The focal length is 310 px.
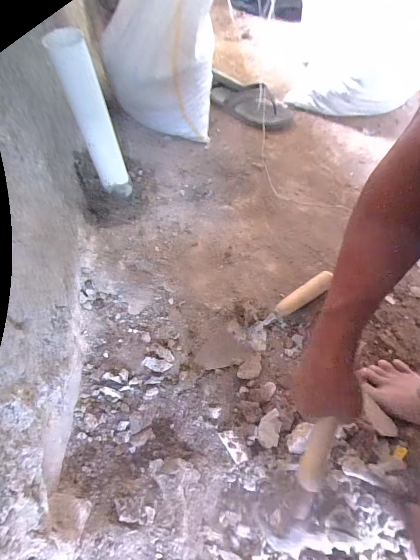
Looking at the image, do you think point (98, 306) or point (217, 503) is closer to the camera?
point (217, 503)

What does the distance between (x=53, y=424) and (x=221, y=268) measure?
40.0cm

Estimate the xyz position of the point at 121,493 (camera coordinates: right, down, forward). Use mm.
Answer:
(-119, 288, 423)

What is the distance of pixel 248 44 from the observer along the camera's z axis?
1076 millimetres

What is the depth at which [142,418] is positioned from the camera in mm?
505

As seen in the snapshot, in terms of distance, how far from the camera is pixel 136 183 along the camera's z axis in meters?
0.749

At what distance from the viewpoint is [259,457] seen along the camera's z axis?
48.9 centimetres

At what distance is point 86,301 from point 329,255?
499 mm

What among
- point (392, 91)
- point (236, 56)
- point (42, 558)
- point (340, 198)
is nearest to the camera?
point (42, 558)

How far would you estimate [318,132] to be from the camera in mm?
863

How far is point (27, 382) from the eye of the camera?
1.241ft

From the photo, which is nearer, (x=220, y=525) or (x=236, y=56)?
(x=220, y=525)

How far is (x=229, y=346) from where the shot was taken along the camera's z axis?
0.584 m

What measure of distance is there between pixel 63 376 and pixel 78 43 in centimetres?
48.5

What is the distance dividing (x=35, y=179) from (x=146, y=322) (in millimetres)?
300

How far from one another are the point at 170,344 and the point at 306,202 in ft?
1.511

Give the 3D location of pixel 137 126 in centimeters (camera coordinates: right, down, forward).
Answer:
(-18.7, -39.3, 80.4)

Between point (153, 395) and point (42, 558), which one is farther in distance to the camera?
point (153, 395)

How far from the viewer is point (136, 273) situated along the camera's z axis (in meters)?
0.632

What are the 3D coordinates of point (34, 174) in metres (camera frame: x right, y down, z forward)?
(-0.262, -0.157, 0.468)

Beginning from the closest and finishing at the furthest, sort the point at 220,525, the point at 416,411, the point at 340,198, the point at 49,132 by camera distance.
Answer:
the point at 220,525 → the point at 416,411 → the point at 49,132 → the point at 340,198

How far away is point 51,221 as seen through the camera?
50.8 cm

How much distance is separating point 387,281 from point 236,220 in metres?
0.443
